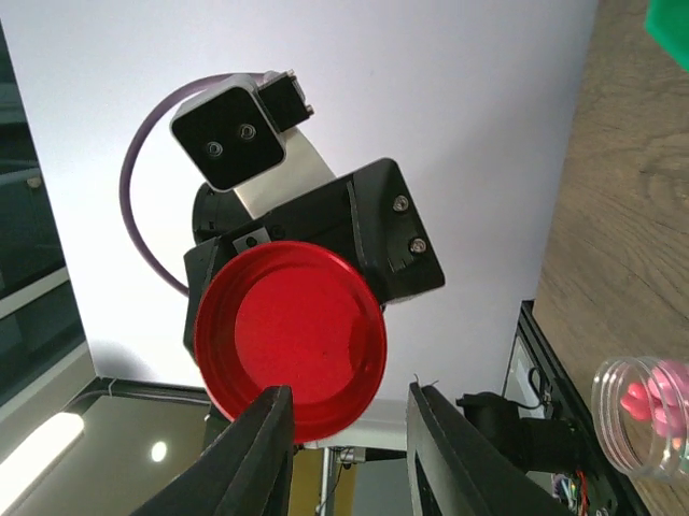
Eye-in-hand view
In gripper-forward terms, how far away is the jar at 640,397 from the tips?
11.7 centimetres

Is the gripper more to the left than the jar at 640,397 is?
Yes

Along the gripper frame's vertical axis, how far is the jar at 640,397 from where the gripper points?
10.6 centimetres down

